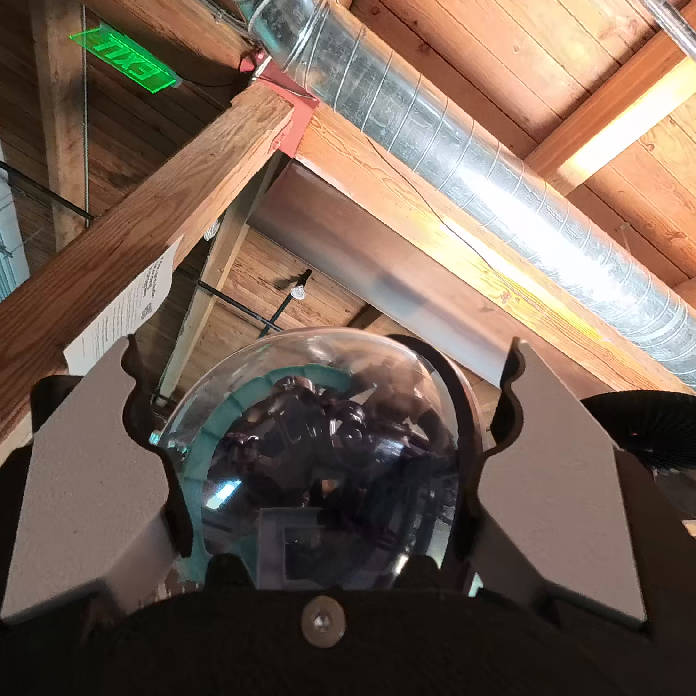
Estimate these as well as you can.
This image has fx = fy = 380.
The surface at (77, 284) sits 0.813 m from the camera.
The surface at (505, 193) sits 1.458 m from the camera.
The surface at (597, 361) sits 2.272 m from the camera.
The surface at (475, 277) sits 2.038 m from the camera.
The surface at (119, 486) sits 0.068 m from the camera.
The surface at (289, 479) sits 0.129 m from the camera.
